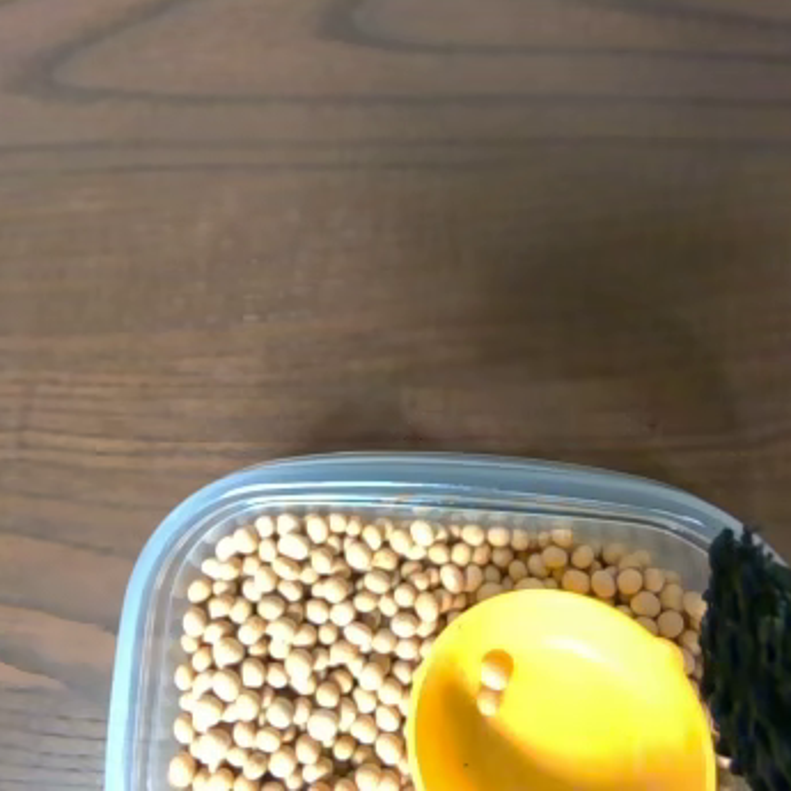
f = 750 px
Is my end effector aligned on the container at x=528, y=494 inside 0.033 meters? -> No
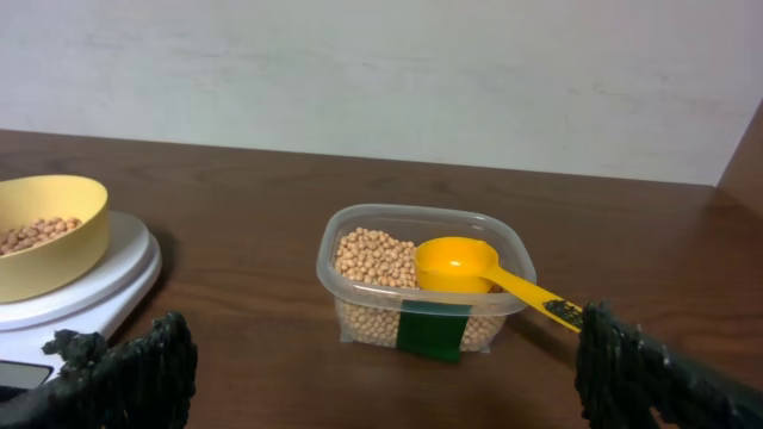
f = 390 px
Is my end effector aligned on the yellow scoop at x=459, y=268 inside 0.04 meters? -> No
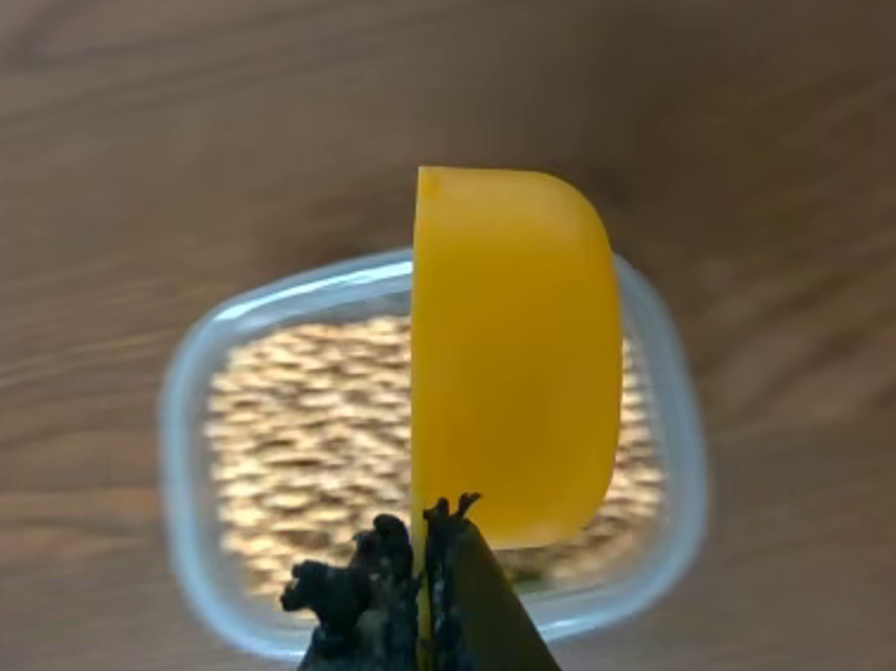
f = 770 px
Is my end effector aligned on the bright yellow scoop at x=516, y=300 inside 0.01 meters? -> No
